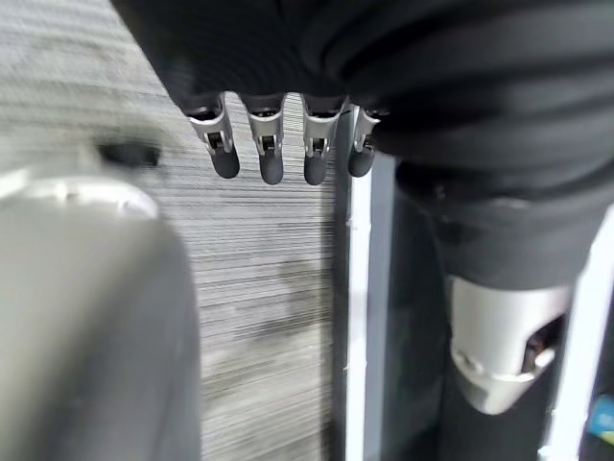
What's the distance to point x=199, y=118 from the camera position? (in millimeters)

132 mm

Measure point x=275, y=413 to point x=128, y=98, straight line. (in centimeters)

78.2 cm

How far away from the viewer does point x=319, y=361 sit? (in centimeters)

83.6 cm

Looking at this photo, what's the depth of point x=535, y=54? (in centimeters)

4.3 cm

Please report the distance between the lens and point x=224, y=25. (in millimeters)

64 mm

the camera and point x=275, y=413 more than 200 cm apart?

No

